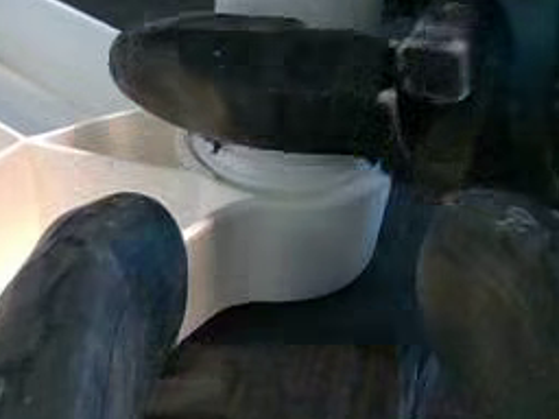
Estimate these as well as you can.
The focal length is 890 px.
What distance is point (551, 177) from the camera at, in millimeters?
~153 mm.
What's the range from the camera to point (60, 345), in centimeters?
~6.7 cm.
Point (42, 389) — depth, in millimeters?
~63 mm.
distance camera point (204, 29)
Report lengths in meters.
~0.163 m.
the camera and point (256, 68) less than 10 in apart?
Yep.
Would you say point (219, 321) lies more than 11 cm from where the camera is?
Yep.
